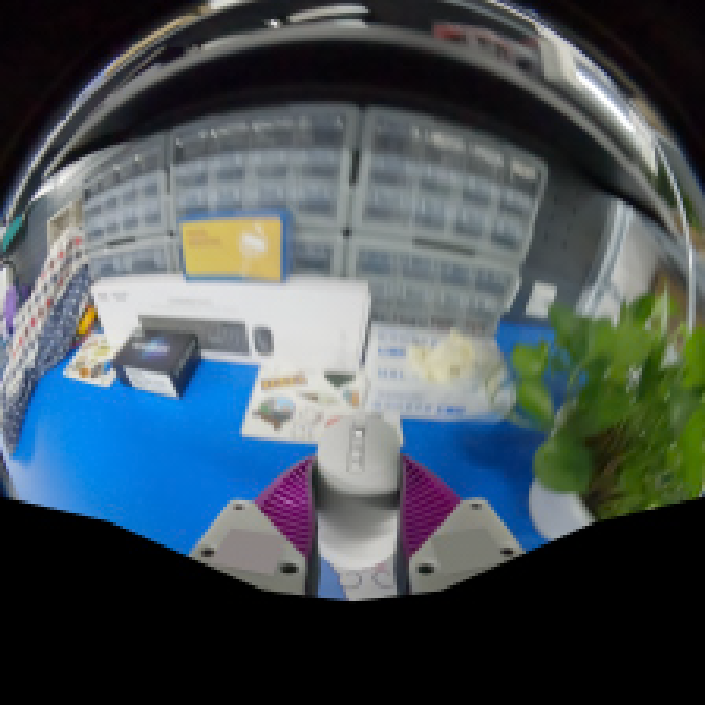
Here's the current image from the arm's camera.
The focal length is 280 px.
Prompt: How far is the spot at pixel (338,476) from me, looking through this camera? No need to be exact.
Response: 126 mm.

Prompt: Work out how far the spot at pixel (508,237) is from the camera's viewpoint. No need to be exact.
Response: 343 mm.

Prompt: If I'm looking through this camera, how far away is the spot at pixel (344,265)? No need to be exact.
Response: 382 mm.

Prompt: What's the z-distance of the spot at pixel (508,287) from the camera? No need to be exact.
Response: 397 mm.

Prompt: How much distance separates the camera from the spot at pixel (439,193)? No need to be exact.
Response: 312 mm.

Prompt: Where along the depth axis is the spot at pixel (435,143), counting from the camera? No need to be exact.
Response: 264 mm.

